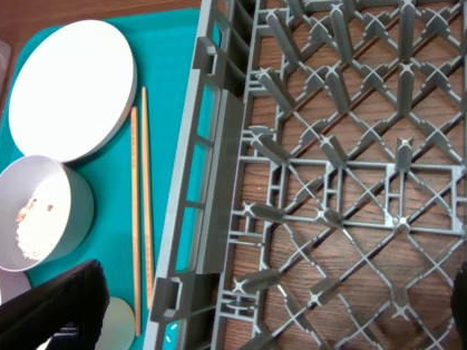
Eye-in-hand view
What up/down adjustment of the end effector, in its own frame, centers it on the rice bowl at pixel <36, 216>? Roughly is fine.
down 17 cm
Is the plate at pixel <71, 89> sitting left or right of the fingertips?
left
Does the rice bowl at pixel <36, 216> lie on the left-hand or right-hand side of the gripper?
left
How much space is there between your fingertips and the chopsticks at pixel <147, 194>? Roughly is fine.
31 cm
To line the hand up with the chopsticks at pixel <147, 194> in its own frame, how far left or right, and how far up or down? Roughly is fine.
left 14 cm / down 13 cm
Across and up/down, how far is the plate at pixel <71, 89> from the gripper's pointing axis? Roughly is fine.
left 26 cm / down 5 cm
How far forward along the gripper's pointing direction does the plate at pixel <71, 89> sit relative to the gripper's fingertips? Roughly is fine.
36 cm
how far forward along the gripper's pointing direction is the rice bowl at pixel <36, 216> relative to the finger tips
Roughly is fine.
26 cm
